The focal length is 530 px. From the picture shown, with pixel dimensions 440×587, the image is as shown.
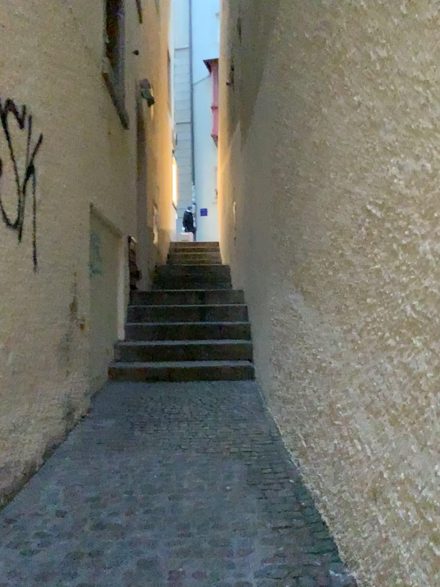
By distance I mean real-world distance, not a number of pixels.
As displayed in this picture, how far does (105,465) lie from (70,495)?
38cm

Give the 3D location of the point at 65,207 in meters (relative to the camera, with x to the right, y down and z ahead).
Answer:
(-0.98, -0.54, 3.37)

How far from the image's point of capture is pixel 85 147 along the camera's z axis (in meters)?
3.93

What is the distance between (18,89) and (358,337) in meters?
1.93

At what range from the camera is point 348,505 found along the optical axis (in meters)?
1.58

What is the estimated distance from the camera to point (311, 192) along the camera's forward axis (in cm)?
214

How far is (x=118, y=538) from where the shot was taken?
6.25 feet

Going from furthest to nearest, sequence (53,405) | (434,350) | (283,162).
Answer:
(53,405) > (283,162) > (434,350)

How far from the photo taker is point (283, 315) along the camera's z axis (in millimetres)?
2829

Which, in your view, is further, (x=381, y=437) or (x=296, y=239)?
(x=296, y=239)

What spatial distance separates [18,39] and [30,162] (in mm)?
550

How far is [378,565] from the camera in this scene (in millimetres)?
1306

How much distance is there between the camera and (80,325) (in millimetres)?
3856

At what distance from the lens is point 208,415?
3624 mm

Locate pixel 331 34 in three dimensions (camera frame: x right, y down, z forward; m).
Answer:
(0.37, -0.87, 1.78)

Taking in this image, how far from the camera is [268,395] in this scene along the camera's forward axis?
12.2 ft

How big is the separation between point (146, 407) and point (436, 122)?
127 inches

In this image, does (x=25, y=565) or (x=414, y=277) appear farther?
(x=25, y=565)

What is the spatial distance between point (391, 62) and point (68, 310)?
2.75 m

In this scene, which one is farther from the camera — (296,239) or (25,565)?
(296,239)

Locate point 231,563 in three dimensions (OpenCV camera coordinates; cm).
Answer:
(4, 88, 173)

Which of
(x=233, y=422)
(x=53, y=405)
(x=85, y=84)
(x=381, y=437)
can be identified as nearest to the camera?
(x=381, y=437)

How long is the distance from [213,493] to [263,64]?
2.80 meters
